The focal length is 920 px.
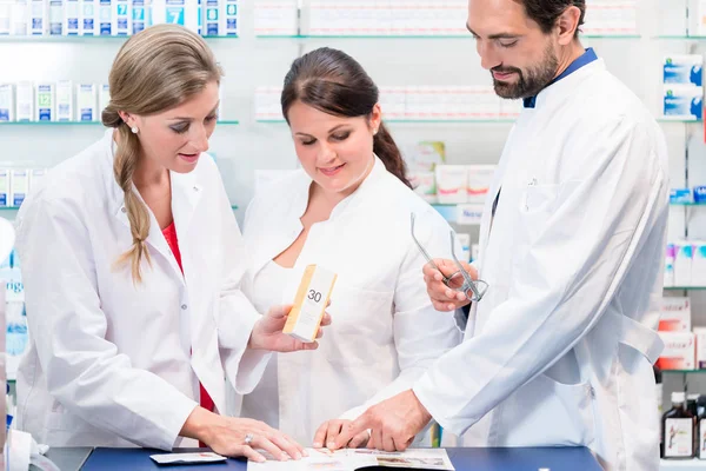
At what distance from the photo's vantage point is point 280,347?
2.47 m

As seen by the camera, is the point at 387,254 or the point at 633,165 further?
the point at 387,254

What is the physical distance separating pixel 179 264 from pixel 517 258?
91 cm

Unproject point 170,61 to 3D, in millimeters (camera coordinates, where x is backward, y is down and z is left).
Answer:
(-2262, -425, 448)

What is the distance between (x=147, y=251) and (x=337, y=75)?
2.31ft

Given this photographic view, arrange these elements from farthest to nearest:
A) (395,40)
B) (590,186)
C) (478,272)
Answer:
(395,40) > (478,272) > (590,186)

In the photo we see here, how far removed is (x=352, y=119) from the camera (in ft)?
8.40

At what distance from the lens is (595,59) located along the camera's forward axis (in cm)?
222

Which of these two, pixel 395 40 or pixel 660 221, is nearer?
pixel 660 221

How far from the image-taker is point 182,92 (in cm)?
227

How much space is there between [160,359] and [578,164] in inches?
45.0

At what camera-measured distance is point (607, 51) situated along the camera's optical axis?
14.6 feet

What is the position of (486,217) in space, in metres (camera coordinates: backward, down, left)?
(-2.38, -0.05, -0.34)

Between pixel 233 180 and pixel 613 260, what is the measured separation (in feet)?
8.88

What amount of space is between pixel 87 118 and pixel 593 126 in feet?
9.48

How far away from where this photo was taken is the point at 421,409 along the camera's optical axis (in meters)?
2.11

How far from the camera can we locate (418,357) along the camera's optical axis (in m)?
2.47

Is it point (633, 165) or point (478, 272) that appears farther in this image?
point (478, 272)

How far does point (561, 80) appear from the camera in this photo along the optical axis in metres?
2.19

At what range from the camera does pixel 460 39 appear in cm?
445

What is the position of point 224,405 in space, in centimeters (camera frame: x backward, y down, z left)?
(-249, 46, 35)

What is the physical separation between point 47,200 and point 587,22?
2925mm

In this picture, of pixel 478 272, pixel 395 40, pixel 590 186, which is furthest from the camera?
pixel 395 40
